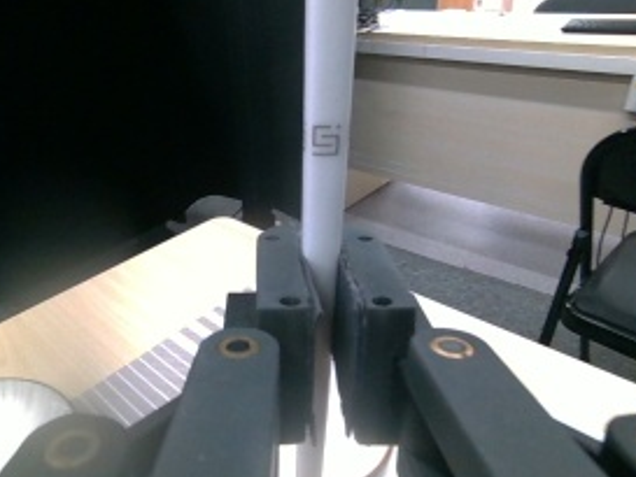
From the viewpoint of this photo, pixel (469,347) is 7.3 cm away.
The depth of the stick at (329,75) is 7.9 cm.
The distance from the camera to pixel (180,329) comes out to 51.3 cm.
From the camera's viewpoint, the closer of pixel (119,57) and pixel (369,468) is pixel (369,468).
Of pixel (611,331) and pixel (497,84), the lower depth value goes to pixel (611,331).
Measured from the camera, pixel (392,166) is 182.1 cm away.
The direct distance between pixel (369,468) and the stick at (329,75) works out to 27.0 cm.
The Euclidean distance from pixel (119,57) to pixel (469,347) measures 152.6 cm.
